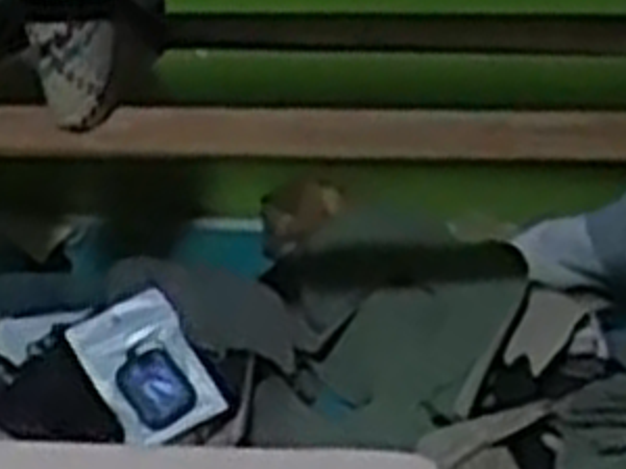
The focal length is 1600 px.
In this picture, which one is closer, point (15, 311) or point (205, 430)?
point (205, 430)

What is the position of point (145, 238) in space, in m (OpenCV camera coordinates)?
(-0.141, 0.004, 1.337)

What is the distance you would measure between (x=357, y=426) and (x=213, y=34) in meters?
0.28

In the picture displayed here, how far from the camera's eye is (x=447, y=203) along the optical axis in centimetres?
123.6

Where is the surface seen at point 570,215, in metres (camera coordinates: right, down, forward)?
(0.196, -0.015, 1.232)

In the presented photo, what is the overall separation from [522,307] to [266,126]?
27.2cm

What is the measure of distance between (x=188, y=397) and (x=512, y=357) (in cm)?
23.1

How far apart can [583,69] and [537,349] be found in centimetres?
19.5

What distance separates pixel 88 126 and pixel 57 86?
3.1 cm

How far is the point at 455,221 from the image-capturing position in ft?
4.13

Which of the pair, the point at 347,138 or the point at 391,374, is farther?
the point at 391,374

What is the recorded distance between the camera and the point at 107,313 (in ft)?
3.38

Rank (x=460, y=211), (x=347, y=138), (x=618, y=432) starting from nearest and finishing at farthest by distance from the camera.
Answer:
(x=347, y=138)
(x=618, y=432)
(x=460, y=211)

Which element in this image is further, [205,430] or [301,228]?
[301,228]

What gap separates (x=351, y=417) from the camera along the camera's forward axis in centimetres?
109.8

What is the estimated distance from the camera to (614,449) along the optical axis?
1.04 meters

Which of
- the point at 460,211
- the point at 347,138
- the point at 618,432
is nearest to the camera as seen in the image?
the point at 347,138

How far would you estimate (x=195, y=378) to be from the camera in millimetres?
1015

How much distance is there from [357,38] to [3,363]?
0.32 metres

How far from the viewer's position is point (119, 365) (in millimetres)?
1003

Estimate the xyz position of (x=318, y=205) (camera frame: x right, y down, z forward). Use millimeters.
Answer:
(4, -23, 1258)

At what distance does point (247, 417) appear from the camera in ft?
3.31

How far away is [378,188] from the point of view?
1.24m
